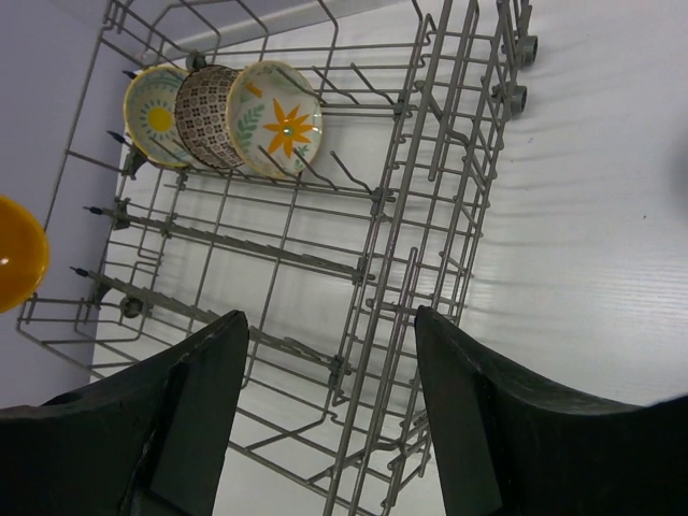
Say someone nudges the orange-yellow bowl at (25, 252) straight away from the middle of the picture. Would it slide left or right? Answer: left
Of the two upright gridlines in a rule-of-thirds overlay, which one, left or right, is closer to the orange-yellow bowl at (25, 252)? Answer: left
